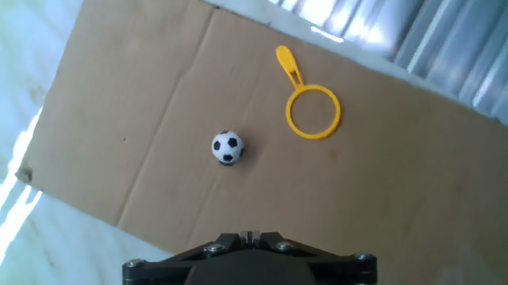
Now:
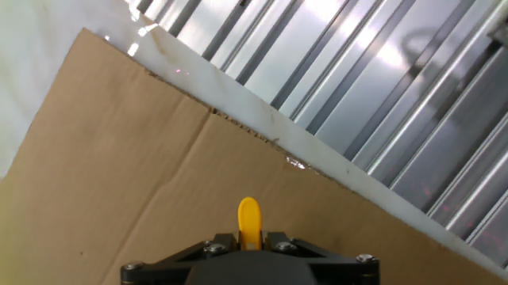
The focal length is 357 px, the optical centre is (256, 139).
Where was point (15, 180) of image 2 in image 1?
[59, 90]
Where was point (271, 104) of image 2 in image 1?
out of view
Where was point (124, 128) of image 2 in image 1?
[146, 32]
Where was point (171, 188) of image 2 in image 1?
[190, 74]
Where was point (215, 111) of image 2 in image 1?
[217, 7]
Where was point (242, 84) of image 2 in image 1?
out of view
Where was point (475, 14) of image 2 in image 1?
out of view
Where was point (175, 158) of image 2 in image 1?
[191, 49]
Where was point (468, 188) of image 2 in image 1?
[420, 35]
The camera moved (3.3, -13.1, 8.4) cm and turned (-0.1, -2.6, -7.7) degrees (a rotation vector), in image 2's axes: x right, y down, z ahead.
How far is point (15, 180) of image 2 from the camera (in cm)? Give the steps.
In image 1: (59, 90)
Lens distortion: small
With the camera's turn undone = (59, 90) rotated by (0.1, 2.6, 7.7) degrees = (88, 66)
Shift in y = 66 - 180 = -114 px
Pixels from centre = 66 - 139 = -73 px
Depth = (focal length * move down - pixels from centre * move ahead) / shift = (357 * (-13.1) - (-73) * 8.4) / (-114) = (-4676.7 - (-613.2)) / (-114) = -4063.5 / (-114) = 35.6 cm
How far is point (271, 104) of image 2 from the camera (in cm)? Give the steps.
In image 1: out of view, so can't triangulate
Estimated depth: about 33.0 cm
